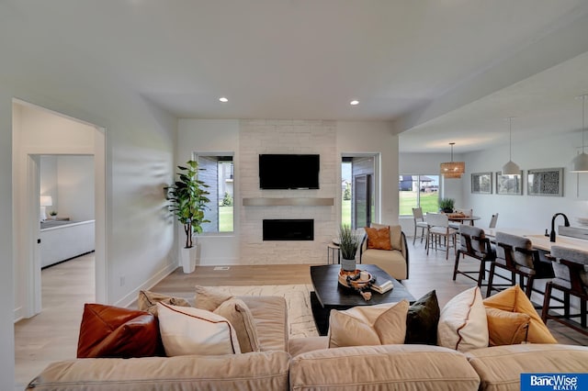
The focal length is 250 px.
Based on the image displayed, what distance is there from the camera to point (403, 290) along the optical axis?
266 cm

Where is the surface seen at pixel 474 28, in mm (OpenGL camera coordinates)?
(1543, 1425, -2137)

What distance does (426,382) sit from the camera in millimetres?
946

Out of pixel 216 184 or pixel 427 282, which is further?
pixel 216 184

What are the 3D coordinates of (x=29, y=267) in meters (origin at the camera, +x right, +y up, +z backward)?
(-3.18, -0.87, -3.01)

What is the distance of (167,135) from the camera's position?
4.55m

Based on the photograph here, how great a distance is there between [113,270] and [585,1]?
16.6ft

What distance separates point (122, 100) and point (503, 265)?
5.44 m

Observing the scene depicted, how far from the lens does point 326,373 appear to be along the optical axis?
37.4 inches

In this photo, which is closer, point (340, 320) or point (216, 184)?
point (340, 320)

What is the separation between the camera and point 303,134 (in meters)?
5.07

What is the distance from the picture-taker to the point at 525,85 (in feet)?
8.64

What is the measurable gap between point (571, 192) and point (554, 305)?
3.69 meters

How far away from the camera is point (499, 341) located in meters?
1.23

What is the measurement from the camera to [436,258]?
17.8 ft

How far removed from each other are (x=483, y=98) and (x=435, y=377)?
10.7 feet

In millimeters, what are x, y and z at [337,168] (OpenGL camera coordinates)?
(896, 557, -5137)

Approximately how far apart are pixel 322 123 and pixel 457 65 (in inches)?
103

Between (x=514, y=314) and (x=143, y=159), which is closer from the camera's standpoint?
(x=514, y=314)

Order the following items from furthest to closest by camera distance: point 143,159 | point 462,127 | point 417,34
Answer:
point 462,127
point 143,159
point 417,34

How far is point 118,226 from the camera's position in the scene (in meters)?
3.17

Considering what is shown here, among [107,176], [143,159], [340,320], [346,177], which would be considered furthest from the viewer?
[346,177]

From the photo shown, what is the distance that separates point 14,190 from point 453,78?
5538 millimetres
